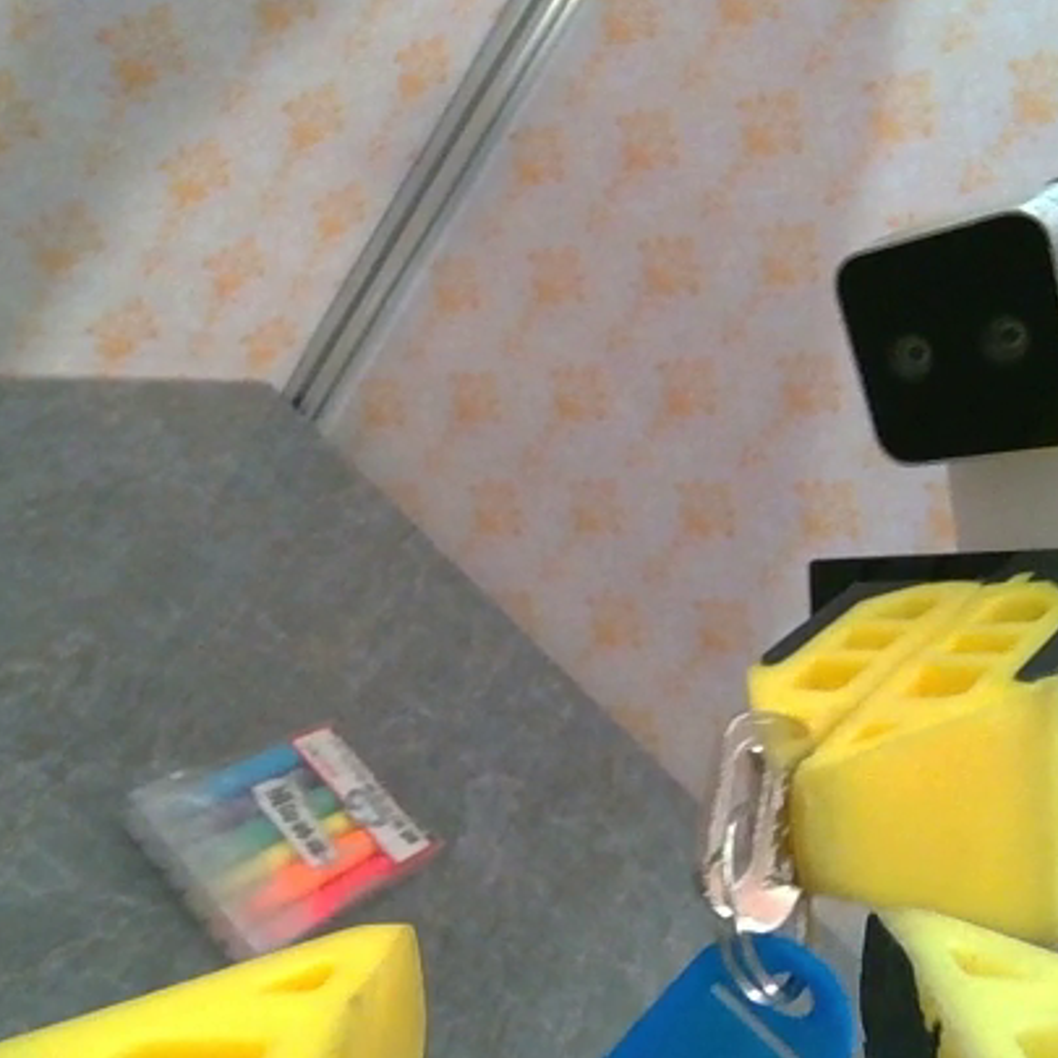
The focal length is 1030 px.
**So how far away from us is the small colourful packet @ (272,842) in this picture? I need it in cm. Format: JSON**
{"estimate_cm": 47.7}

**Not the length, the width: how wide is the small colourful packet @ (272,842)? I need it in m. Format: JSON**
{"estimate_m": 0.089}

